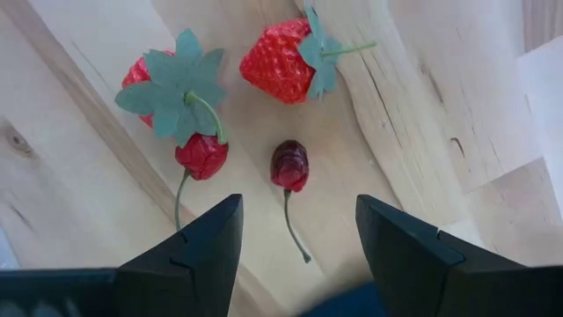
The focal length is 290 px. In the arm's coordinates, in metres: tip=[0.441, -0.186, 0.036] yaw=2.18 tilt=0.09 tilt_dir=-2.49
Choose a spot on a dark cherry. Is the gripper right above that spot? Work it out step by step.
Dark cherry: pixel (288, 165)
Spot straight below the gripper: (303, 184)
Gap right in the picture ≈ -0.007 m
Gap up in the picture ≈ 0.010 m
Picture right, in the arm's axes = (cos(yaw), sin(yaw)) = (cos(2.18), sin(2.18)) = (-0.572, 0.820)
Picture up, in the arm's axes = (-sin(yaw), cos(yaw)) = (-0.820, -0.572)
Move = gap right · picture right + gap up · picture up = -0.007 · (-0.572, 0.820) + 0.010 · (-0.820, -0.572) = (-0.004, -0.011) m
Goal = tip + move = (0.441, -0.186) + (-0.004, -0.011) = (0.437, -0.197) m
Distance to move = √((-0.004)² + (-0.011)²) = 0.012 m
Lined up (within 0.02 m)? 0.012 < 0.02, so yes
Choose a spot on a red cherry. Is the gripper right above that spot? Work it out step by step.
Red cherry: pixel (201, 156)
Spot straight below the gripper: (303, 184)
Gap right in the picture ≈ -0.045 m
Gap up in the picture ≈ 0.013 m
Picture right, in the arm's axes = (cos(yaw), sin(yaw)) = (cos(2.18), sin(2.18)) = (-0.572, 0.820)
Picture up, in the arm's axes = (-sin(yaw), cos(yaw)) = (-0.820, -0.572)
Move = gap right · picture right + gap up · picture up = -0.045 · (-0.572, 0.820) + 0.013 · (-0.820, -0.572) = (0.015, -0.044) m
Goal = tip + move = (0.441, -0.186) + (0.015, -0.044) = (0.456, -0.230) m
Distance to move = √(0.015² + (-0.044)²) = 0.046 m
Lined up (within 0.02 m)? 0.046 ≥ 0.02, so no
